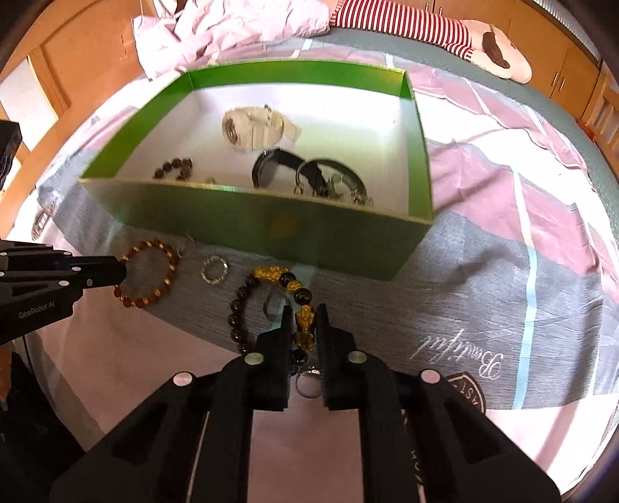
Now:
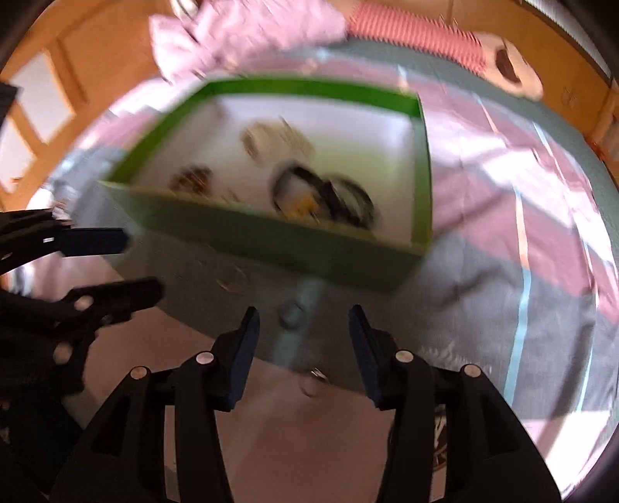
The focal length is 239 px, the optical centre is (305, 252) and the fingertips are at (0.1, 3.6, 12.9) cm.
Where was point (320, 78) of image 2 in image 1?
[303, 60]
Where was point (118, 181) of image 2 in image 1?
[97, 176]
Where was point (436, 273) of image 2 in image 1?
[438, 255]
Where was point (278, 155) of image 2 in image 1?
[262, 141]
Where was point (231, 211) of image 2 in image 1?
[212, 190]
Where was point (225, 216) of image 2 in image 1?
[206, 197]
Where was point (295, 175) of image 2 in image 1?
[280, 162]
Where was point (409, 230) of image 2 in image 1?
[405, 209]
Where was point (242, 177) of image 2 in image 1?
[225, 166]
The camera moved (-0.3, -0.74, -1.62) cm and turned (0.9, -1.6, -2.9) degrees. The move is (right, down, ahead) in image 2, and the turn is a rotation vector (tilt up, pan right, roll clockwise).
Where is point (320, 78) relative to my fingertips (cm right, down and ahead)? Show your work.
Match in image 1: (303, 60)
Lens distortion: too large to triangulate
Depth ~ 21.1 cm
Right of the camera ~ 1.7 cm
Down from the camera ~ -19.0 cm
From the fingertips = (right, down, depth) - fingertips = (1.7, -19.0, 21.1) - (0.1, 3.6, 12.9) = (1.6, -22.6, 8.2) cm
Is that point where the fingertips would close? no
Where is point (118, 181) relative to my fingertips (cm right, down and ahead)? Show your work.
Match in image 1: (97, 176)
Lens distortion: too large to triangulate
Depth ~ 17.6 cm
Right of the camera ~ -18.7 cm
Down from the camera ~ -7.1 cm
From the fingertips = (right, down, depth) - fingertips = (-18.7, -7.1, 17.6) - (0.1, 3.6, 12.9) = (-18.8, -10.7, 4.7) cm
Is that point where the fingertips would close? no
